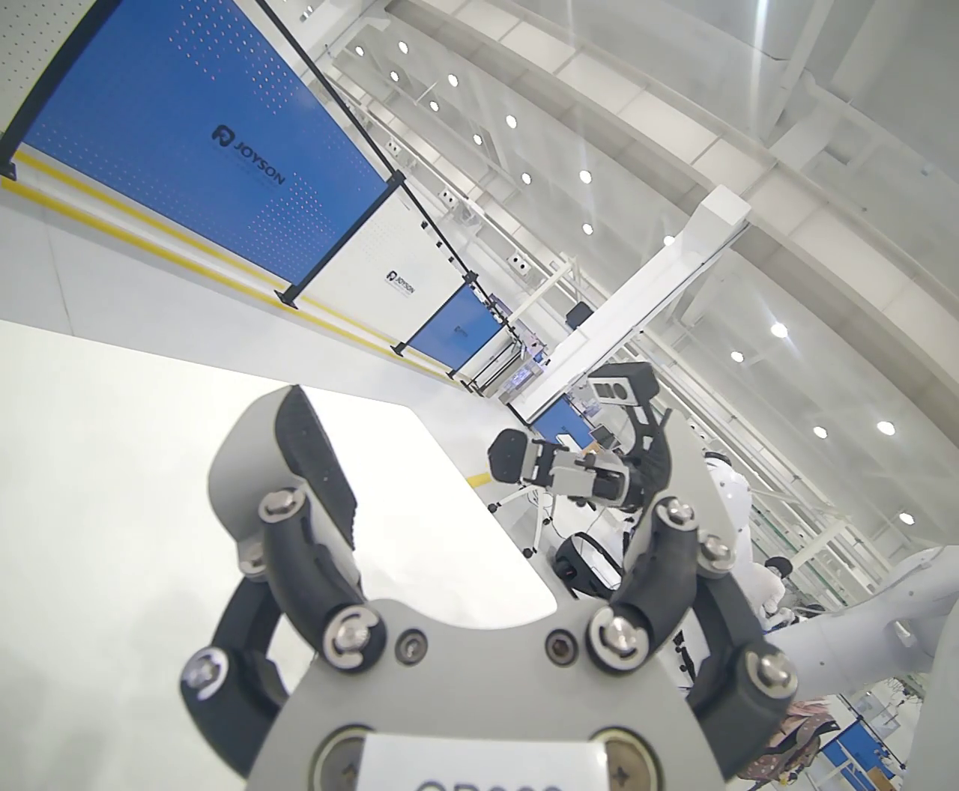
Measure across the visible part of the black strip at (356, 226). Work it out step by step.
Physical size ≈ 119.4 cm
Edges: (282, 301), (404, 178)
Apparent size = √((404 - 282)² + (301 - 178)²) = 173 px
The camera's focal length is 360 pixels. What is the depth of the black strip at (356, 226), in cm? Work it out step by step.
Depth = focal length · physical size / apparent size = 360 · 119.4 / 173 = 248.5 cm
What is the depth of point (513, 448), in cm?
34.6
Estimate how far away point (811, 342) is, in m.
4.171
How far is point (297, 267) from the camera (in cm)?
238.3
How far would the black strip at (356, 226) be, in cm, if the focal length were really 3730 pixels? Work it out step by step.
Depth = focal length · physical size / apparent size = 3730 · 119.4 / 173 = 2574.3 cm
